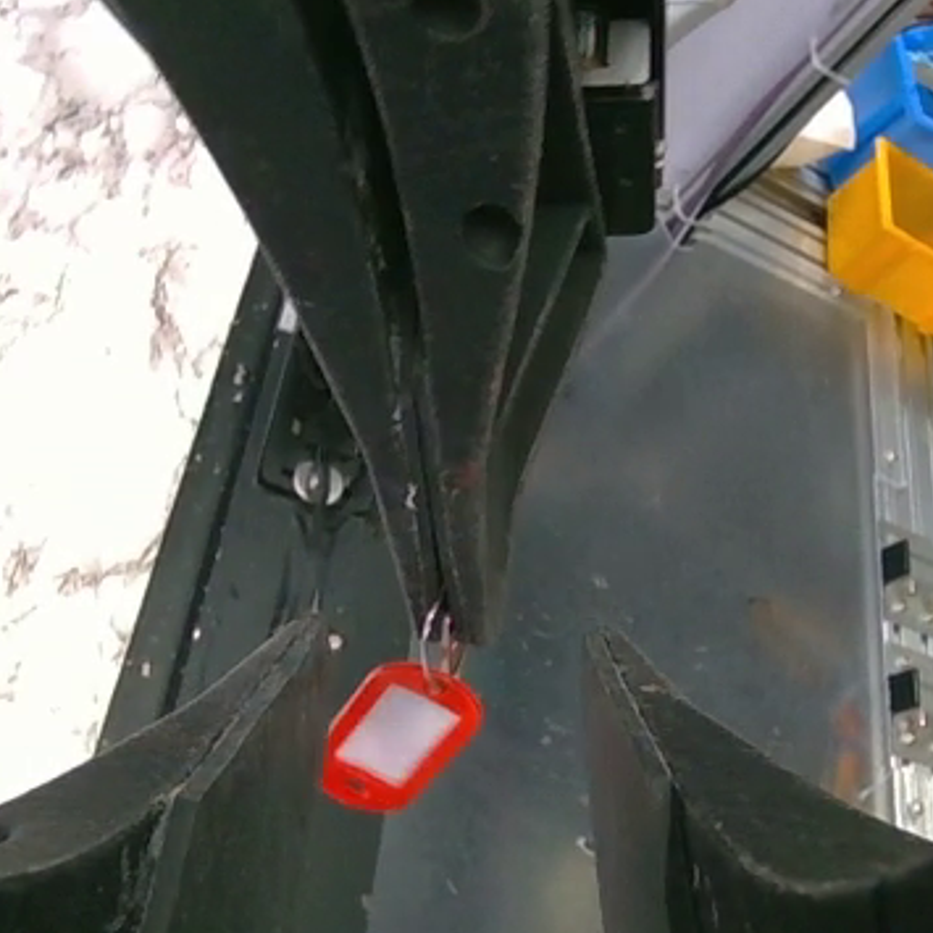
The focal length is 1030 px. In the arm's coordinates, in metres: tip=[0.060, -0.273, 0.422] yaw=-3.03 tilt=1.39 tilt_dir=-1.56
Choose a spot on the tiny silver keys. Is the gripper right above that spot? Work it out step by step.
Tiny silver keys: at (437, 639)
Spot straight below the gripper: (77, 927)
Error right in the image: about 0.009 m
Error up in the image: about 0.012 m
Image right, in the arm's axes = (cos(yaw), sin(yaw)) = (cos(-3.03), sin(-3.03)) = (-0.994, -0.111)
Image up, in the arm's axes = (-sin(yaw), cos(yaw)) = (0.111, -0.994)
Move = error right * image right + error up * image up = 0.009 * (-0.994, -0.111) + 0.012 * (0.111, -0.994) = (-0.008, -0.013) m
Goal = tip + move = (0.060, -0.273) + (-0.008, -0.013) = (0.052, -0.286) m
Length of the move = sqrt((-0.008)^2 + (-0.013)^2) = 0.015 m
Lined up (within 0.02 m)? 0.015 < 0.02, so yes
